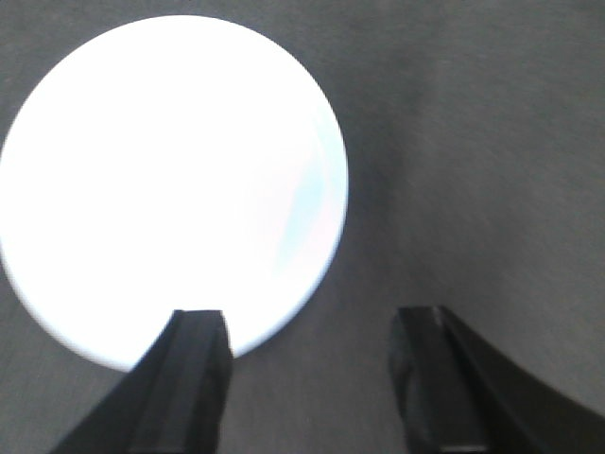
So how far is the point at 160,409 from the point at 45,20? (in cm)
29.1
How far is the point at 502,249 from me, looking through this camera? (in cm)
25.3
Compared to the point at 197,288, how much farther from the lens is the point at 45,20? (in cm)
4.4
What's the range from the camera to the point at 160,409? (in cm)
7.8
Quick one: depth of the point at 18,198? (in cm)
24.7
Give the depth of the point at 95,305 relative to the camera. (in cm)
23.6
